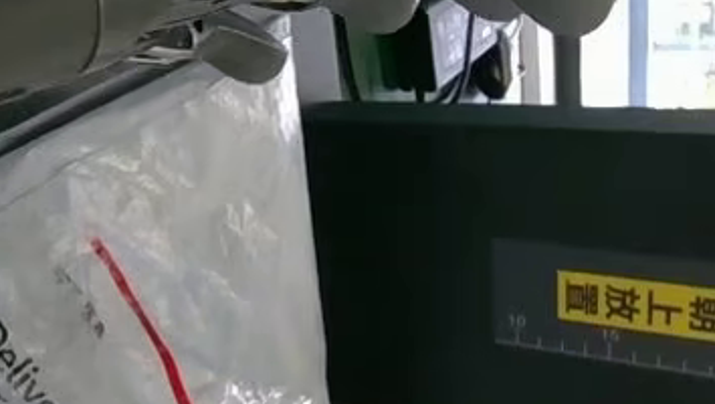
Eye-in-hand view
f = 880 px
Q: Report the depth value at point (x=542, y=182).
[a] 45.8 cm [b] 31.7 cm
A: [b] 31.7 cm
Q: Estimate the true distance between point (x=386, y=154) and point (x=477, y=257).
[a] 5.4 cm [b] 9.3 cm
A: [a] 5.4 cm
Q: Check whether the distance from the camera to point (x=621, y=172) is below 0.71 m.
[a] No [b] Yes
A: [b] Yes
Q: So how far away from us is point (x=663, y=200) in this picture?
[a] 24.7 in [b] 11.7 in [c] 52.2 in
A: [b] 11.7 in
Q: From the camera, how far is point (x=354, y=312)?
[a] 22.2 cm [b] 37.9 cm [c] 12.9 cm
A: [b] 37.9 cm
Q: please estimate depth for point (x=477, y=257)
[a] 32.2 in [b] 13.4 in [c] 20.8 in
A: [b] 13.4 in
